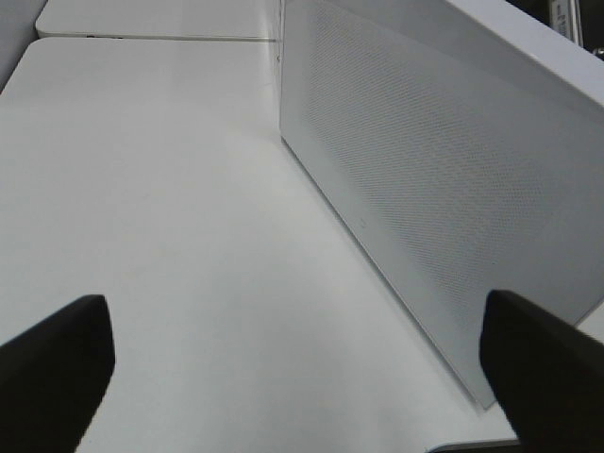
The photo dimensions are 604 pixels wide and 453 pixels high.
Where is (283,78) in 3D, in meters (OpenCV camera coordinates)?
(-0.017, -0.131, 0.480)

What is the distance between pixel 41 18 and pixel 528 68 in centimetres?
71.4

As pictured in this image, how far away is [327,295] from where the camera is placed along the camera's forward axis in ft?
1.322

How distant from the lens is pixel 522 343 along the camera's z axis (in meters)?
0.103

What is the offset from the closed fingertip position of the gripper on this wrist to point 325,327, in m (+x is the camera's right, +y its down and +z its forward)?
(0.020, 0.068, 0.263)

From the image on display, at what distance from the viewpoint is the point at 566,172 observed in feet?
0.726

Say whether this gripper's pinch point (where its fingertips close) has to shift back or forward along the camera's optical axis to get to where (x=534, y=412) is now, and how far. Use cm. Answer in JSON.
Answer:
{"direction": "back", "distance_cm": 2.1}

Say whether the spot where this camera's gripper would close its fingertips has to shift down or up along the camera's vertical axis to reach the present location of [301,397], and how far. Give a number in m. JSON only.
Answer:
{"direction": "down", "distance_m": 0.110}

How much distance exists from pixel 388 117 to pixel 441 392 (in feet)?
0.683

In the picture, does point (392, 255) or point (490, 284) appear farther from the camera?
point (392, 255)

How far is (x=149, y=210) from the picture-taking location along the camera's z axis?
0.459 metres

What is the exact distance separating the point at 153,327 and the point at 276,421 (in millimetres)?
124

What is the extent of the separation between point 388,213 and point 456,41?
0.506 feet

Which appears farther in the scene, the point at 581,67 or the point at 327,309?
the point at 327,309

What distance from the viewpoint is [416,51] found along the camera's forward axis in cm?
28.9

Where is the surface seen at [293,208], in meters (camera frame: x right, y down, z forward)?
(-0.007, 0.002, 0.468)

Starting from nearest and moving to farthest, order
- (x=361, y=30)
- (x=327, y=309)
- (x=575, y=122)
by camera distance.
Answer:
1. (x=575, y=122)
2. (x=361, y=30)
3. (x=327, y=309)

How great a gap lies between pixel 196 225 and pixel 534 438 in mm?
382

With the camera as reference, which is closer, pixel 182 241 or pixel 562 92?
pixel 562 92

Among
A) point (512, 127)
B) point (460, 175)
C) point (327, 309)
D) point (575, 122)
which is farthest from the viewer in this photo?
point (327, 309)

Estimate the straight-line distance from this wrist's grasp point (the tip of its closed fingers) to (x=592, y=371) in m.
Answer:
0.064

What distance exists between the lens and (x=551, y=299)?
0.253 m

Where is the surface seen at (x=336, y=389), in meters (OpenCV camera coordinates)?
(0.027, 0.137, 0.350)

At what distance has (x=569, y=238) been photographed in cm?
23.1

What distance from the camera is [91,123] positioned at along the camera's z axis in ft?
1.785

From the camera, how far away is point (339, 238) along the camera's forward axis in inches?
17.50

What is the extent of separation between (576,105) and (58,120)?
528mm
